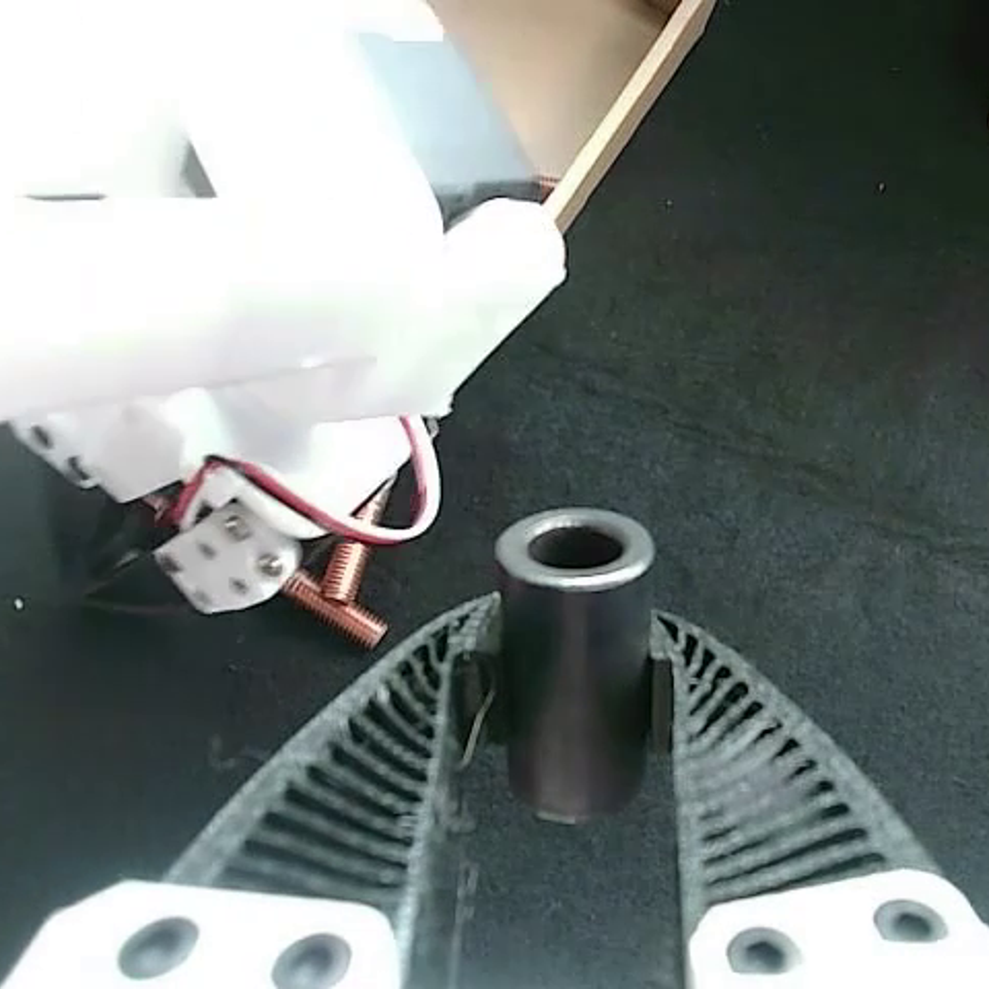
The dark sleeve — how wide is it in reality?
about 2.0 cm

From the camera, how far is the loose threaded bolt?
about 28.4 cm

How long is the dark sleeve in actual size?
about 4.3 cm

